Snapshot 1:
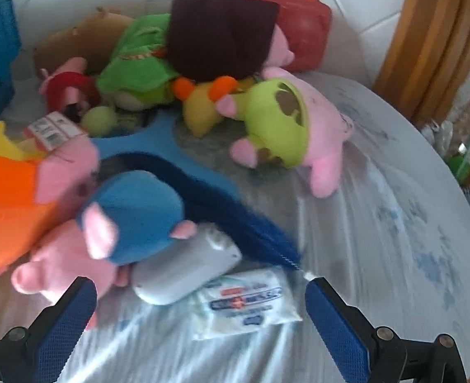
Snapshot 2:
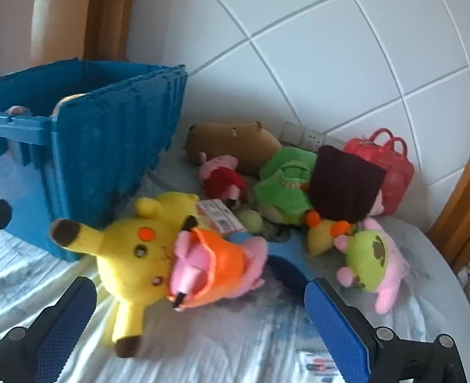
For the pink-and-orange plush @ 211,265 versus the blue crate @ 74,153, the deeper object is the pink-and-orange plush.
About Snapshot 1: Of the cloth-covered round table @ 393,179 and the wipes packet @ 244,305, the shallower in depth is the wipes packet.
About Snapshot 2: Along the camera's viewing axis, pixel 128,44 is 78.5 cm out.
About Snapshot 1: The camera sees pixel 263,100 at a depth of 34.2 cm.
